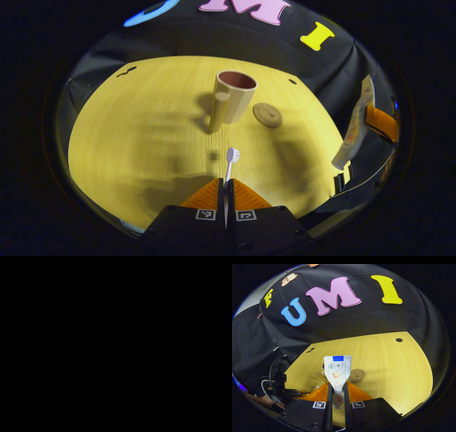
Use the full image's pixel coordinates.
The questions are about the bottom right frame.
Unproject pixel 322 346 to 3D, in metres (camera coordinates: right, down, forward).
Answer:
(-0.224, -0.022, 0.770)

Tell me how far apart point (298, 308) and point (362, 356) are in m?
0.711

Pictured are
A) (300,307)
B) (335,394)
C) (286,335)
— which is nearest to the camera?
(335,394)

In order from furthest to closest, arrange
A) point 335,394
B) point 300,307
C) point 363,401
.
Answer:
point 300,307 → point 335,394 → point 363,401

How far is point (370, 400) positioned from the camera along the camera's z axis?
0.065 meters

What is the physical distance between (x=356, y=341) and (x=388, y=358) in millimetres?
315

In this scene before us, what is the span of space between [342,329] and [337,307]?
237 millimetres

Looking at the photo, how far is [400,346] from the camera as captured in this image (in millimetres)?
374

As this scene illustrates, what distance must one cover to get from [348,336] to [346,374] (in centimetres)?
60.9

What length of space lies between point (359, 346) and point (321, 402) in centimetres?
50.9

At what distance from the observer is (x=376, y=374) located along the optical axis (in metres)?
0.294

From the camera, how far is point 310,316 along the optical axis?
58.9 centimetres

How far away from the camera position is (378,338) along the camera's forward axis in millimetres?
535

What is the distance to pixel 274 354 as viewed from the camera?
72.6cm

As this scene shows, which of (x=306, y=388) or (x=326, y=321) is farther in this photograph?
(x=326, y=321)

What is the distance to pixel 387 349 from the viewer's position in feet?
1.322

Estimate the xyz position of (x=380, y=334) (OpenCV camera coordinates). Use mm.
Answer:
(314, -132, 576)

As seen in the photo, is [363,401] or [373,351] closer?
[363,401]

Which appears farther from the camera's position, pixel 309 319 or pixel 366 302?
pixel 309 319

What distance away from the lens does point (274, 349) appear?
0.735m

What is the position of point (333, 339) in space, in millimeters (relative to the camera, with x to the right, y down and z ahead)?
(-111, -103, 778)

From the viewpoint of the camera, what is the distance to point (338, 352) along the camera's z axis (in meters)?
0.569

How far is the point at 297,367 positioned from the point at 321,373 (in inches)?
17.22
